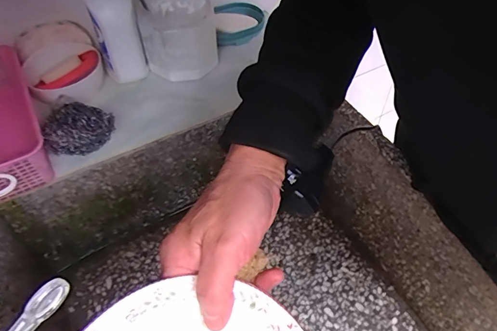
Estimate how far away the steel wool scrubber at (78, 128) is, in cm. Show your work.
Edge pixels: (41, 128), (115, 128)
Physical span ≈ 8.7 cm
Span in pixels = 115 − 41 = 74 px
Focal length ≈ 380 px
Depth = focal length × physical span / span in pixels = 380 × 8.7 / 74 = 44.7 cm
